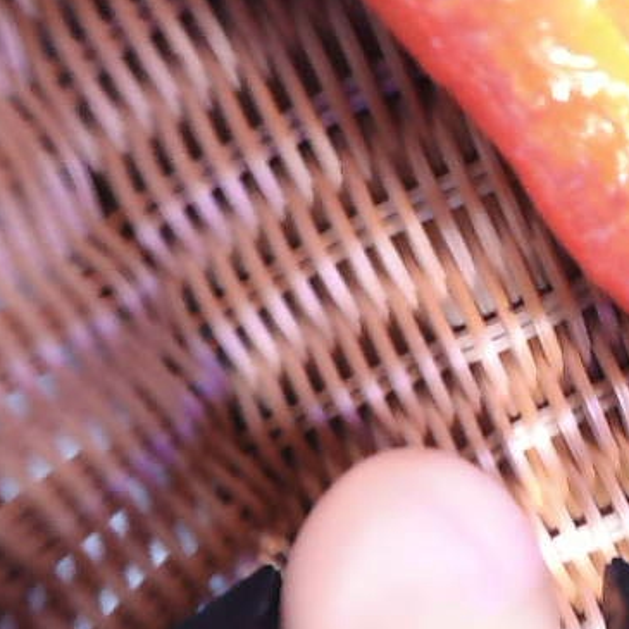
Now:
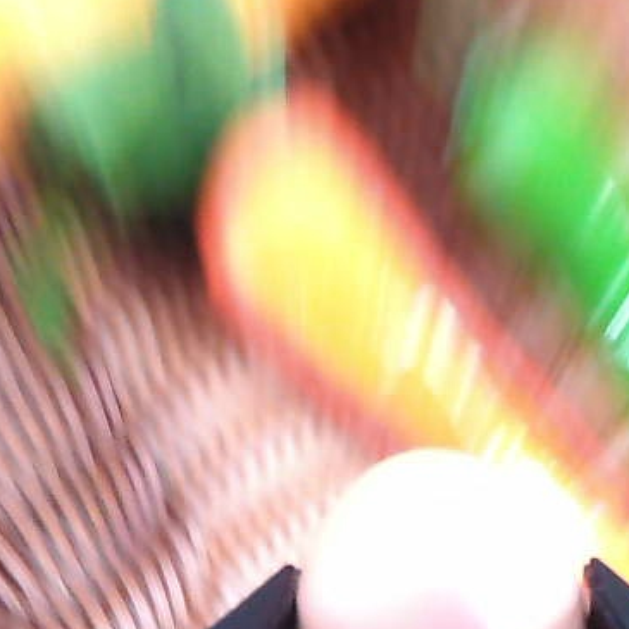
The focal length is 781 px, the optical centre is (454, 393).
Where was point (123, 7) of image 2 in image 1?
out of view
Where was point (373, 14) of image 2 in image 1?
out of view
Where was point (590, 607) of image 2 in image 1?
on the gripper
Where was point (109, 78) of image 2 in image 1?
out of view
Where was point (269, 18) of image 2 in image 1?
out of view
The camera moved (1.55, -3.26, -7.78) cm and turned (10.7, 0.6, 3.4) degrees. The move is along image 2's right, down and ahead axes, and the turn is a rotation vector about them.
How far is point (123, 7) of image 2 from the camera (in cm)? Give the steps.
Same point in image 1: out of view, so can't triangulate
Estimated depth ≈ 14.3 cm
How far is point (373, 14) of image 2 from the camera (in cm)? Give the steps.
Same point in image 1: out of view, so can't triangulate
Estimated depth ≈ 18.4 cm
